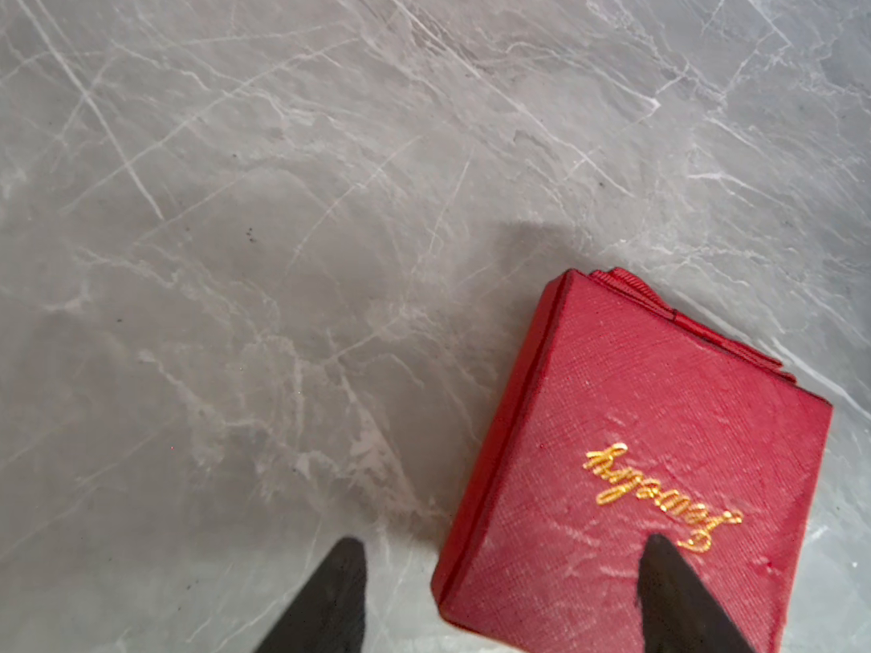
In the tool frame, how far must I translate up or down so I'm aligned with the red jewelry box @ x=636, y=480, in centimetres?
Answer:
2.2 centimetres down.
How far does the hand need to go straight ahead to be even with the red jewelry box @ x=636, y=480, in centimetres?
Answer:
Around 3.7 centimetres.
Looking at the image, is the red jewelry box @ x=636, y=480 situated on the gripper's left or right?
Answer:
Right.
